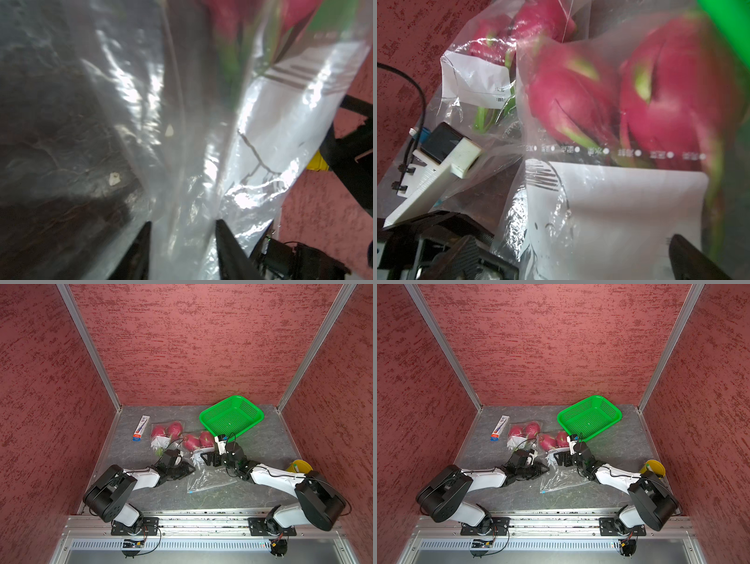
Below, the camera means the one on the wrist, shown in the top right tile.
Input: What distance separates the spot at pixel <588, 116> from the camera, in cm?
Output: 13.4 centimetres
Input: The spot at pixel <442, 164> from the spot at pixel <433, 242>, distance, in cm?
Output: 5.7 centimetres
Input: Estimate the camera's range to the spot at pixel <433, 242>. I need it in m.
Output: 0.155 metres
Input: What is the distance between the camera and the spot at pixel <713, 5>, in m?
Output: 0.118 metres
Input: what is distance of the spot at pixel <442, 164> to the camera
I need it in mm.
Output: 178 millimetres
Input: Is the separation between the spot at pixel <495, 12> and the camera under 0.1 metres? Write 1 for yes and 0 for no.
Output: 0
